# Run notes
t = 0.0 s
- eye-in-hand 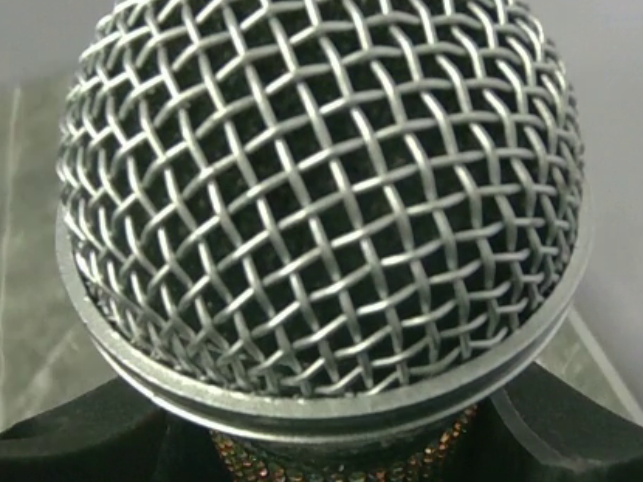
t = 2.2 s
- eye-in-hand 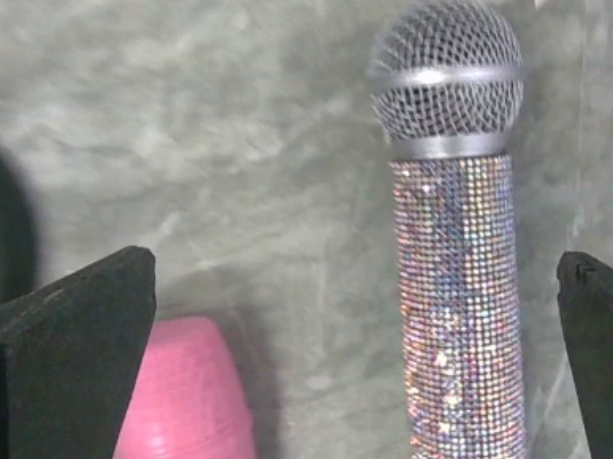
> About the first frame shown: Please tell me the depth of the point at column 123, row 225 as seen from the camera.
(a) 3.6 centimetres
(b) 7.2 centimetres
b
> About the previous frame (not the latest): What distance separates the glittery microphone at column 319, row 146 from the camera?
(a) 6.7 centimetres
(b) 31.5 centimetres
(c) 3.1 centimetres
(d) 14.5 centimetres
a
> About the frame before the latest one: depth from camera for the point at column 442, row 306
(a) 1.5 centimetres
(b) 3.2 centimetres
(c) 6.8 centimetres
c
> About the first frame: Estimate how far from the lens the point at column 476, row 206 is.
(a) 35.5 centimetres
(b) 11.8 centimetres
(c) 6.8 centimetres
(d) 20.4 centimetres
c
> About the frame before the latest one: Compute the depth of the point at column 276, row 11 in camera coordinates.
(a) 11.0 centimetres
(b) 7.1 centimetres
b
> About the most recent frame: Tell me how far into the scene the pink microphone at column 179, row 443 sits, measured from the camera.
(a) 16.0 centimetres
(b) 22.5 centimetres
b
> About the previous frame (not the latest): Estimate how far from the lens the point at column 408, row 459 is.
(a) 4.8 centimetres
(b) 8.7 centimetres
b
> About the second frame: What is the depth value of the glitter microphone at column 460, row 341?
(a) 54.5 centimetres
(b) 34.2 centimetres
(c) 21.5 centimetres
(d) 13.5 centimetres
c
